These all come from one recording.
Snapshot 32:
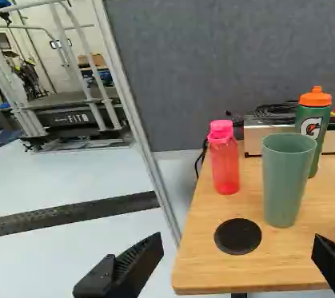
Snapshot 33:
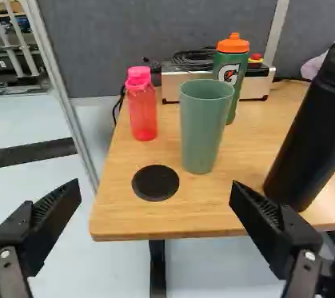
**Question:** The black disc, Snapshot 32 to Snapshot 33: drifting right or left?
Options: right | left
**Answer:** left

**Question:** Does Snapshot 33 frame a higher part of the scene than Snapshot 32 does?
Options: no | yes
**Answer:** no

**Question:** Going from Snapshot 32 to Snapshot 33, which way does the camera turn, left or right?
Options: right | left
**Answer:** right

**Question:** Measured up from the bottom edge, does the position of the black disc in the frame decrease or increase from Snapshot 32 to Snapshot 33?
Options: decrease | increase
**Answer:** increase

